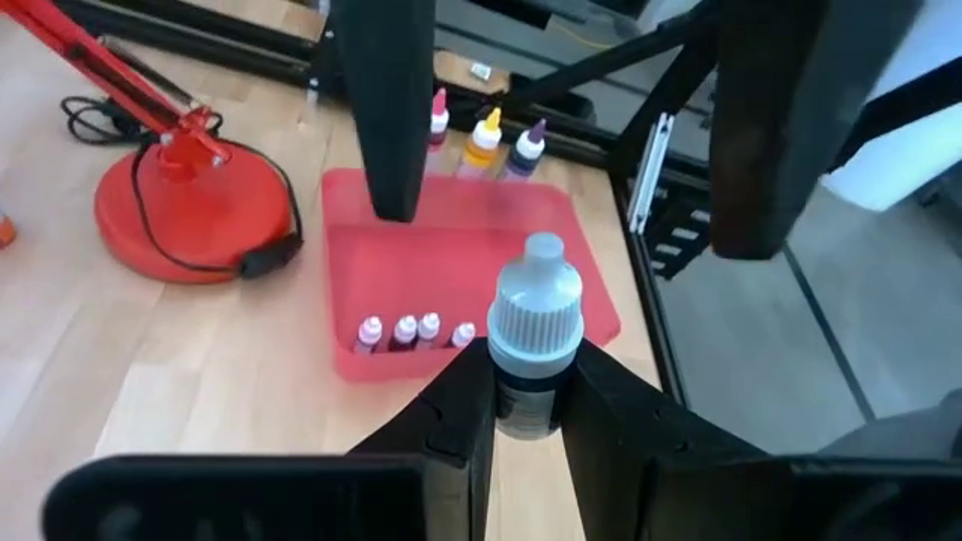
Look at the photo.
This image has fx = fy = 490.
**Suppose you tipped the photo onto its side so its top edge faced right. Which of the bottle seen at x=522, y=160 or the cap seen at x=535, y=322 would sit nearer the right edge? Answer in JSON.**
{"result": "the bottle"}

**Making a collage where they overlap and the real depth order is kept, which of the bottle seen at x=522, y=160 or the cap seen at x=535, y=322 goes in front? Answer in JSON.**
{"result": "the cap"}

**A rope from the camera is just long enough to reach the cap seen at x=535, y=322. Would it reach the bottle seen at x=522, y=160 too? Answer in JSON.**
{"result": "no"}

